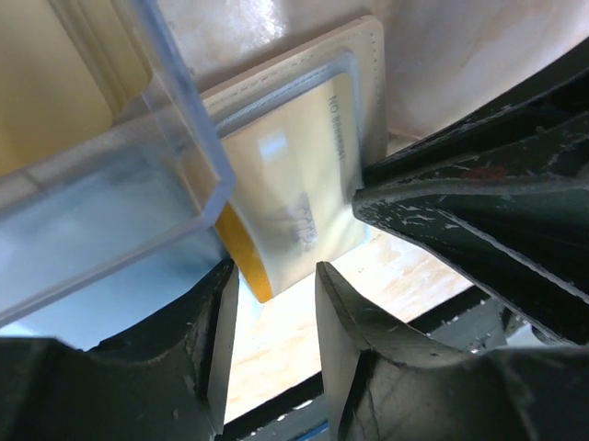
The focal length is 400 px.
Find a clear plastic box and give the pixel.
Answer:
[61, 184]

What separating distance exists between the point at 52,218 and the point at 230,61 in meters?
0.063

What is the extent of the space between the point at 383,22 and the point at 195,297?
3.70 inches

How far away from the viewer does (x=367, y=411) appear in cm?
6.4

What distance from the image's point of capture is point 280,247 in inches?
5.59

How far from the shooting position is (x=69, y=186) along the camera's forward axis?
3.94 inches

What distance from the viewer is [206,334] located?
87 millimetres

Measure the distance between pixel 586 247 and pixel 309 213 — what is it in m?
0.078

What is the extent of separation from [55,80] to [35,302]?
0.069 m

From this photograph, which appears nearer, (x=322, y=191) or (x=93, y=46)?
(x=93, y=46)

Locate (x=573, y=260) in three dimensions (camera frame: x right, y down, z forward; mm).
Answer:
(69, 10, 101)

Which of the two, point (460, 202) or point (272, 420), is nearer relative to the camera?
point (460, 202)

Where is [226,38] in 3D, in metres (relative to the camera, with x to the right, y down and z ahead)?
(-0.017, -0.046, 0.098)

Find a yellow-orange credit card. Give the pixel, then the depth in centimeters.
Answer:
(291, 184), 12.7 centimeters

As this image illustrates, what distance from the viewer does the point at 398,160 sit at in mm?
135

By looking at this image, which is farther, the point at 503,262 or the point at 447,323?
the point at 447,323

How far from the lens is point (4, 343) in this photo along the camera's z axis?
32 millimetres

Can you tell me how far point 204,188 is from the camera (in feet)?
0.383

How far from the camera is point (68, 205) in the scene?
102 mm
